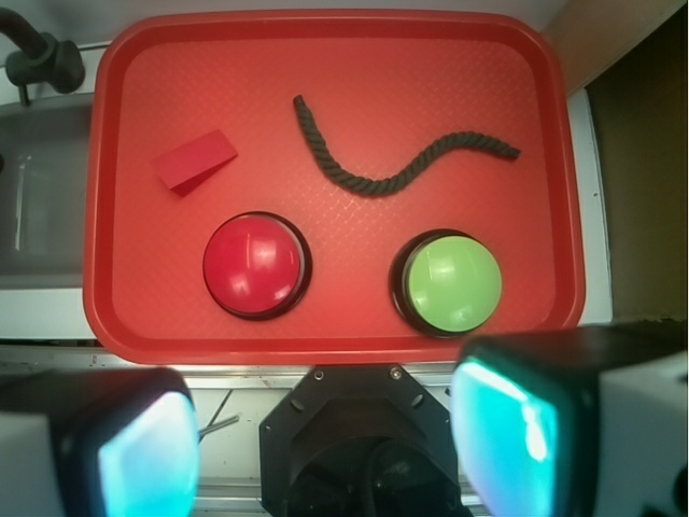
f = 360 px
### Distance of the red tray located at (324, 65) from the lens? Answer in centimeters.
31.1 cm

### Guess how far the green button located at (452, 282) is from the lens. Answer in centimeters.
26.5 cm

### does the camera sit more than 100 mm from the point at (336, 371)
yes

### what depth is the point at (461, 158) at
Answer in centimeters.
30.5 cm

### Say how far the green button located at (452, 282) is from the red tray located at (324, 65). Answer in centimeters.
21.9 cm

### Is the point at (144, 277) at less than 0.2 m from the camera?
no

